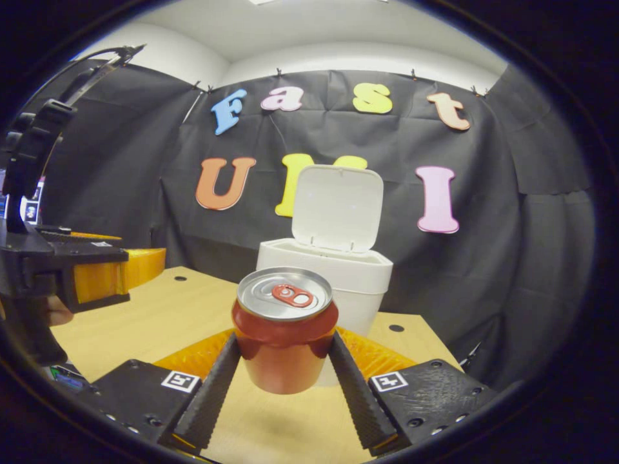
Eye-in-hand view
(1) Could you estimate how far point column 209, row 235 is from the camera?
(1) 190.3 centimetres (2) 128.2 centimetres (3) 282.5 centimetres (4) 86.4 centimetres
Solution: 4
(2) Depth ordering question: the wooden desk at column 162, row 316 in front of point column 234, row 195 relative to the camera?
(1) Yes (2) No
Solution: 1
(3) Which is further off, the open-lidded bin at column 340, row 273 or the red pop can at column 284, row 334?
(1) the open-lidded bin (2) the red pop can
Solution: 1
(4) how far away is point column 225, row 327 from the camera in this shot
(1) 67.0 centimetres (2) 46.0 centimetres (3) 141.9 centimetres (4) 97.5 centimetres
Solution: 2
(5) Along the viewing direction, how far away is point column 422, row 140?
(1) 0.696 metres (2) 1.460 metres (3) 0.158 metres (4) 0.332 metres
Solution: 1
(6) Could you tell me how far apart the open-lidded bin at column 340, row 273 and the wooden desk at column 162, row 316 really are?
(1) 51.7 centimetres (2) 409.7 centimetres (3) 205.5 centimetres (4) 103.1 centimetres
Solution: 1
